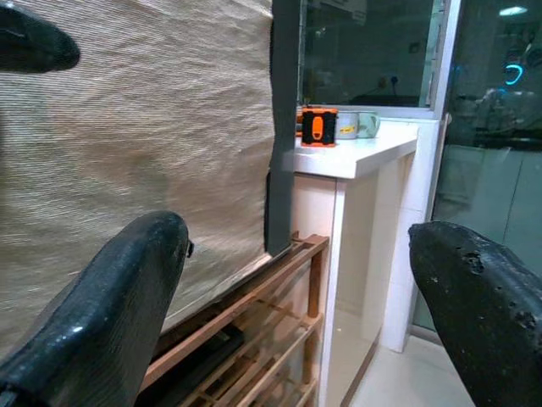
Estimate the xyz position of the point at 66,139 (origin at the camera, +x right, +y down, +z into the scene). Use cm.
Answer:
(-15.0, -4.4, 24.7)

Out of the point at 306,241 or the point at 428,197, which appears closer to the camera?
the point at 306,241

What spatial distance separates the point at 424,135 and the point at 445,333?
0.98 m

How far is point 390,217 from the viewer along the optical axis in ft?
3.07

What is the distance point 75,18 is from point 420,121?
2.982 ft

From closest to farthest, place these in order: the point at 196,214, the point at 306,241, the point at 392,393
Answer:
1. the point at 196,214
2. the point at 306,241
3. the point at 392,393

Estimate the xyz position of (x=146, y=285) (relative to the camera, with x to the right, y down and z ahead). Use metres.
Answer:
(-0.026, 0.018, 0.071)

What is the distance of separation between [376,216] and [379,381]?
0.53 meters

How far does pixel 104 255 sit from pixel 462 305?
0.08 m

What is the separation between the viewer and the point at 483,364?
7.0cm

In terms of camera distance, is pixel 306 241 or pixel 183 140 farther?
pixel 306 241

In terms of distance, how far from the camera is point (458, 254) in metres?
0.08

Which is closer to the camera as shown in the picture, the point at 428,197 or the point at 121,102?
the point at 121,102

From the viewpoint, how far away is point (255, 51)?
0.40m

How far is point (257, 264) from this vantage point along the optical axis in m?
0.47

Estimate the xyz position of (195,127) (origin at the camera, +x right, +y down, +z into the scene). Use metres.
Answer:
(-0.077, -0.072, 0.341)

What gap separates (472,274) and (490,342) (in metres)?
0.01

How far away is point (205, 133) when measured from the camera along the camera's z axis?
0.35 meters

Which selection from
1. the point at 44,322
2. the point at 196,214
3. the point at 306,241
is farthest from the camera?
the point at 306,241

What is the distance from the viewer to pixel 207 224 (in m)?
0.39

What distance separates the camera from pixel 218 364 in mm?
570

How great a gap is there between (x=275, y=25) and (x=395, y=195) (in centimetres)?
64.6

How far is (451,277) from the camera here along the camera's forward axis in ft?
0.26
